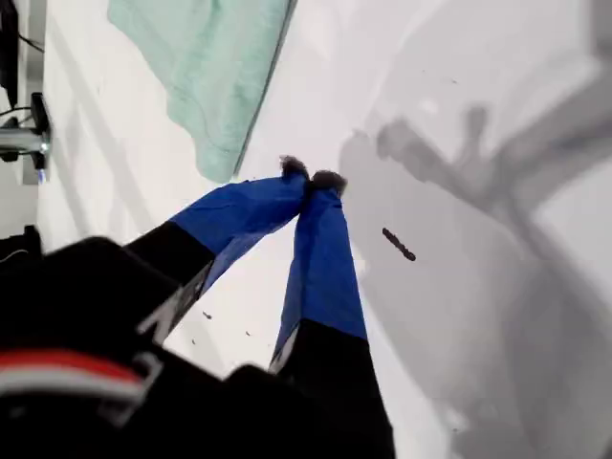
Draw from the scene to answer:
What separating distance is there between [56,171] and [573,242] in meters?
0.509

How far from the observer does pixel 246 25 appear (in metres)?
0.220

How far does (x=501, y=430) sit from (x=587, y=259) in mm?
70

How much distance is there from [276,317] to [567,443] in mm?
147

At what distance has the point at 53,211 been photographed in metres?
0.550

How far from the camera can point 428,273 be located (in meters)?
0.180

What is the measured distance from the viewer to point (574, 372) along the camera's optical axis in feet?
0.481

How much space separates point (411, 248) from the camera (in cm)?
18.4

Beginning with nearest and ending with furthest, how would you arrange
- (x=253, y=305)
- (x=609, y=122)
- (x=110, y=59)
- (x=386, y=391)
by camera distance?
(x=609, y=122) < (x=386, y=391) < (x=253, y=305) < (x=110, y=59)

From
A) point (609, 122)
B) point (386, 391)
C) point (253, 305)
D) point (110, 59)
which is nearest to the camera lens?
point (609, 122)

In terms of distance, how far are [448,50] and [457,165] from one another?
39 mm

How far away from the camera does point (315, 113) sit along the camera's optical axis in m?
0.211

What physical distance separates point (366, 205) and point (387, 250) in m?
0.021

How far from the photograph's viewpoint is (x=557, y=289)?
14.7cm

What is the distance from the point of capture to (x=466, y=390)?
0.176 meters

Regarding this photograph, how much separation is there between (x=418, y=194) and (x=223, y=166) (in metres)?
0.122

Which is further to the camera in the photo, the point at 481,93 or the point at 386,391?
the point at 386,391

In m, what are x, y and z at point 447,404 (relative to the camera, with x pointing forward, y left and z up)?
(0.183, -0.056, -0.068)

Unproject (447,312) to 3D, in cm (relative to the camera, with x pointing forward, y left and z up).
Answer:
(17.7, -5.4, -3.1)

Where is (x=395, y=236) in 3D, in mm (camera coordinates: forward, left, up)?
(189, -37, -3)

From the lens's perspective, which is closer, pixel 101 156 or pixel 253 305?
pixel 253 305

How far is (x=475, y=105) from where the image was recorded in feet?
0.514

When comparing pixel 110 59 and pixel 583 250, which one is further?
pixel 110 59
